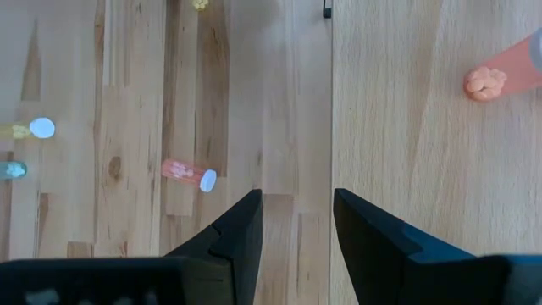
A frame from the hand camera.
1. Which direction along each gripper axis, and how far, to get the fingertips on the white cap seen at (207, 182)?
Left: 9.2 cm, down: 9.2 cm, forward: 19.7 cm
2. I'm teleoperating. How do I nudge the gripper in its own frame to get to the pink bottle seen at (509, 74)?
Right: 11.0 cm, up: 4.4 cm, forward: 5.0 cm
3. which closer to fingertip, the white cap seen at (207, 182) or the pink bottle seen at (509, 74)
The pink bottle
